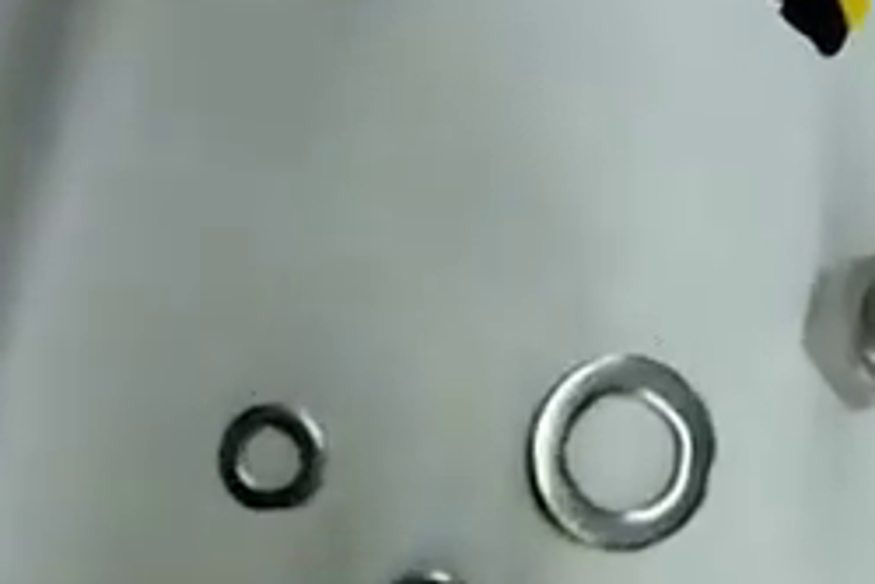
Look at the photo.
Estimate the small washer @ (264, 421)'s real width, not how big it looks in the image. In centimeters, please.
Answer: Close to 1.8 centimeters.
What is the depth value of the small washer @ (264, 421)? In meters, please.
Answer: Roughly 0.129 meters from the viewpoint.
